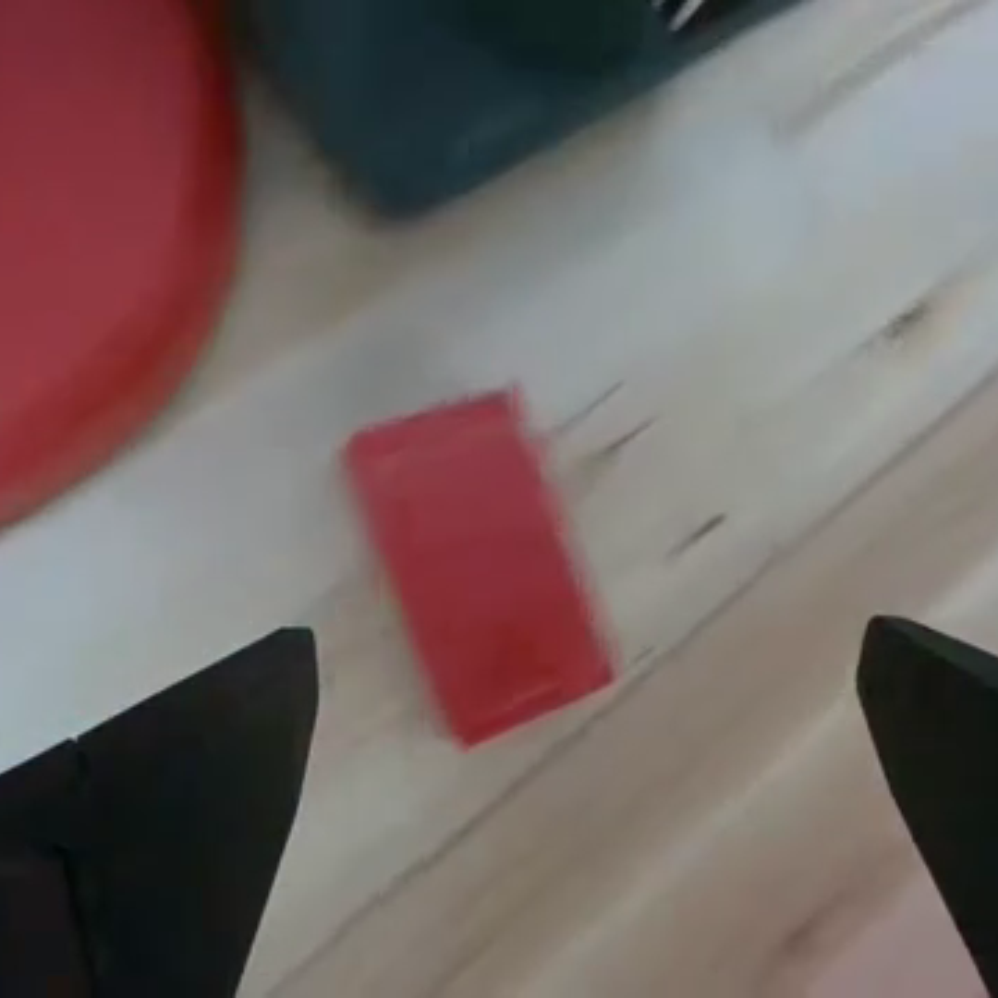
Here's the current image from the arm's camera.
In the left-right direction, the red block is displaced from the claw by 1.8 centimeters to the left.
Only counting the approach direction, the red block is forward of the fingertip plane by 5.9 centimeters.
